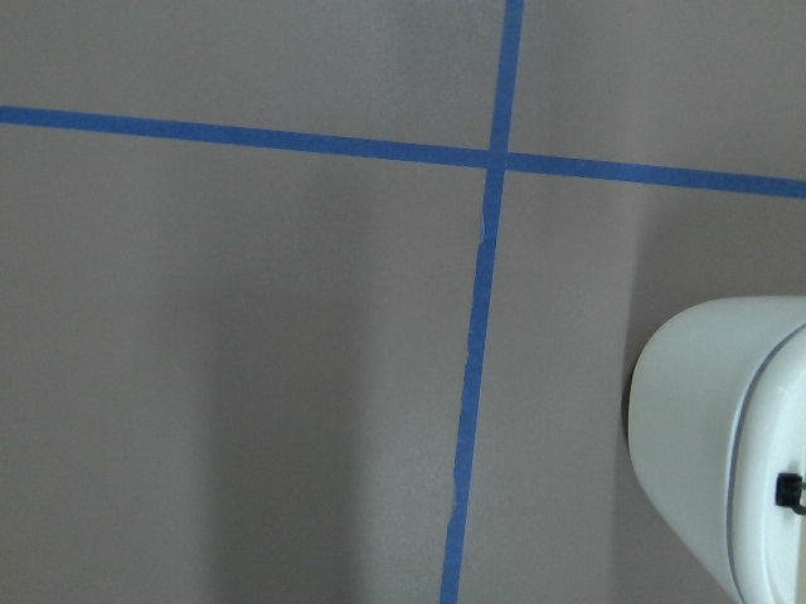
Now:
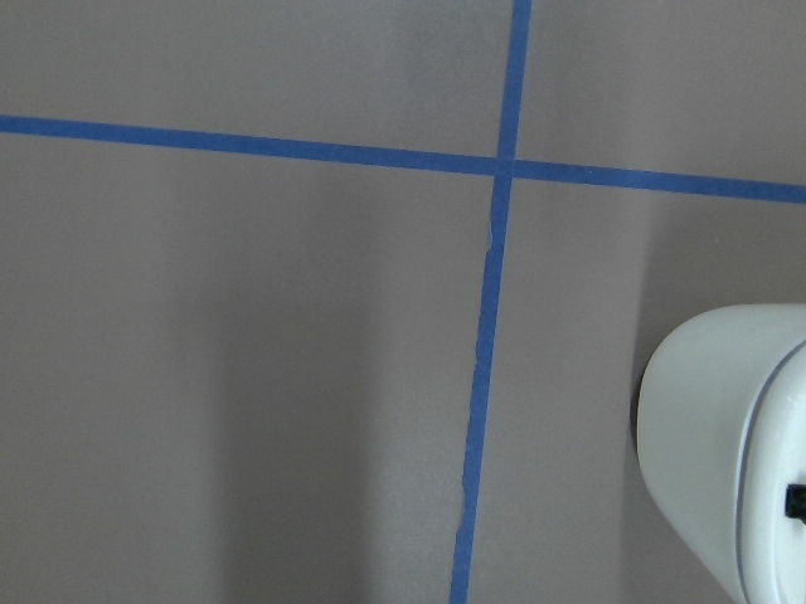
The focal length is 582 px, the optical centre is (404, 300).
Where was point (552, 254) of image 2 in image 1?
[544, 247]
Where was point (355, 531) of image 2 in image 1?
[347, 524]
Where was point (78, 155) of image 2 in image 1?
[67, 145]
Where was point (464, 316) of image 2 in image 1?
[456, 309]
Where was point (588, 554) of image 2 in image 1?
[579, 546]
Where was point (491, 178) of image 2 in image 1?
[484, 170]
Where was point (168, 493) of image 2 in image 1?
[158, 487]
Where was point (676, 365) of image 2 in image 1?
[668, 357]
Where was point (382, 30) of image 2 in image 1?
[375, 21]
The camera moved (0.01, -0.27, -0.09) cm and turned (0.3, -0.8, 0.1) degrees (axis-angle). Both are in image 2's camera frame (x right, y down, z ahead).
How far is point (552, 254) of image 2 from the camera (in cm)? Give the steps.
In image 1: (544, 247)
Lens distortion: small
Without the rotation = (544, 247) rotated by (-0.3, 0.8, -0.1) degrees = (552, 250)
Parallax in y = 250 − 254 = -4 px, too small to triangulate
Depth by eye ≈ 32.4 cm
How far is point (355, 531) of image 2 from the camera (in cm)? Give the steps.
In image 1: (347, 524)
Lens distortion: small
Without the rotation = (347, 524) rotated by (-0.3, 0.8, -0.1) degrees = (355, 527)
Parallax in y = 527 − 531 = -4 px, too small to triangulate
Depth by eye ≈ 33.4 cm
